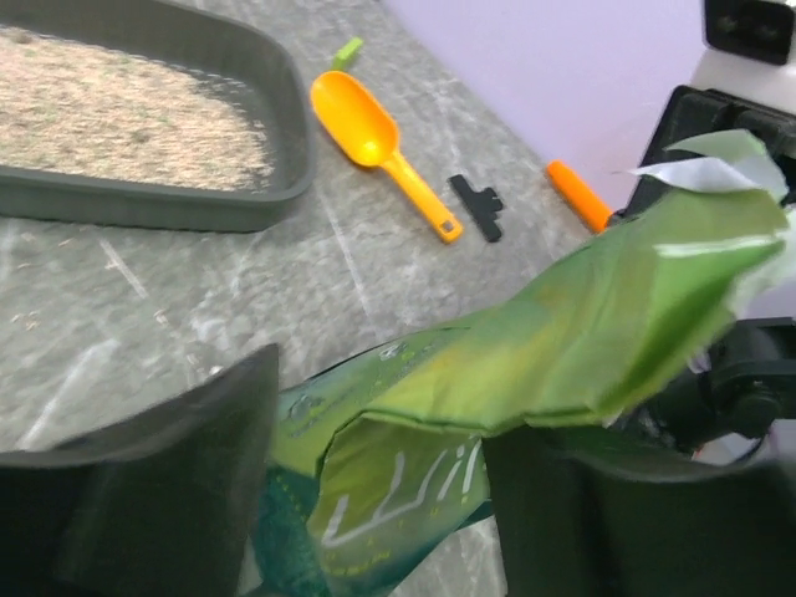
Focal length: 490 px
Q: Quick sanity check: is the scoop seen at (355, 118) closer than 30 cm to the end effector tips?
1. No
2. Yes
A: 1
